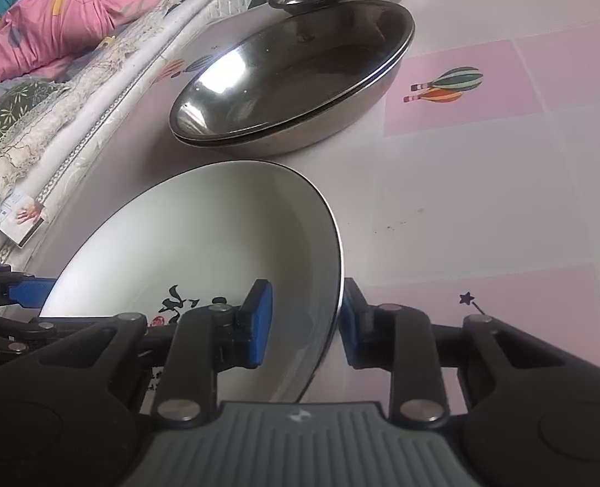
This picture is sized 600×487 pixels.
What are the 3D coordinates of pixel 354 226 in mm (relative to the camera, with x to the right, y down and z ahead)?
(27, -8, 204)

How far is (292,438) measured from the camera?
0.054m

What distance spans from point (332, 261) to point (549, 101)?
16.8cm

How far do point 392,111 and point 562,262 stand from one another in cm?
15.1

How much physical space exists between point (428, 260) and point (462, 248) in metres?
0.016

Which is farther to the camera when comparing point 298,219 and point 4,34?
point 4,34

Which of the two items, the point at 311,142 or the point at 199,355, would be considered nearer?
the point at 199,355

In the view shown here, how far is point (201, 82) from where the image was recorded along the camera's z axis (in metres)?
0.333

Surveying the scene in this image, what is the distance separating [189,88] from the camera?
326mm

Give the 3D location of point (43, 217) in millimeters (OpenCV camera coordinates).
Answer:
(-313, -23, 434)

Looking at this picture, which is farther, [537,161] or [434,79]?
[434,79]

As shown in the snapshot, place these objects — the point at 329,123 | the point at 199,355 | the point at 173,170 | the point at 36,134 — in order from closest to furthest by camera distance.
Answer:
the point at 199,355, the point at 329,123, the point at 173,170, the point at 36,134

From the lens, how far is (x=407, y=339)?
0.084 meters

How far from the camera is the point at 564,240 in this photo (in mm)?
149

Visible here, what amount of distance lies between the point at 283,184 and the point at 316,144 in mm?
92

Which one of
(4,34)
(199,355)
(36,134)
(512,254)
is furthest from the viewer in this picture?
(4,34)

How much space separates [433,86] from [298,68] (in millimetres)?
137

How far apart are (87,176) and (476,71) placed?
38.3cm

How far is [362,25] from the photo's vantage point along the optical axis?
29.6 cm

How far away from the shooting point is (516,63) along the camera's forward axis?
23.0 centimetres

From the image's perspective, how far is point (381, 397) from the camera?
145 mm

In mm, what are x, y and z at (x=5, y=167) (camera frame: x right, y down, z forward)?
(-359, -81, 403)

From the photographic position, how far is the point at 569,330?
0.127 meters
